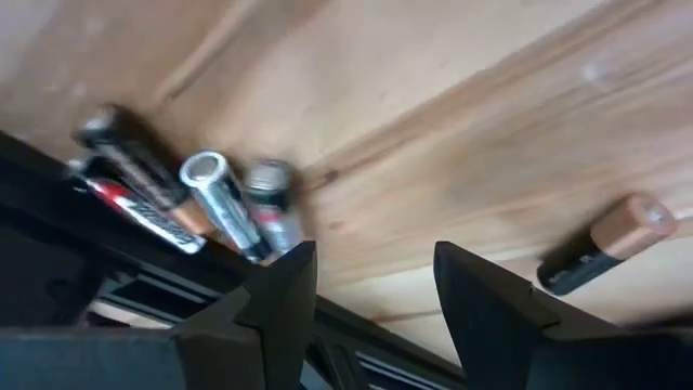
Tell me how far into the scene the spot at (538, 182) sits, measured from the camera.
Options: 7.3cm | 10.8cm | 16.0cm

10.8cm

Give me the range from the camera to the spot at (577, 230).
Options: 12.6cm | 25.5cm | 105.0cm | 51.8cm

12.6cm

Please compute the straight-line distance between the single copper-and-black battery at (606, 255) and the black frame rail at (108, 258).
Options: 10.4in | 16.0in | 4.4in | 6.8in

6.8in

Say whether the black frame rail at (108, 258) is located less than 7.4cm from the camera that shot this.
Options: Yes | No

No

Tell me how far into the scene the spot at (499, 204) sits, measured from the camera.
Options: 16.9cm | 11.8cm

11.8cm

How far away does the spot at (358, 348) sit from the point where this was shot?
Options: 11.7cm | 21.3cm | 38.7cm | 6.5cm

21.3cm

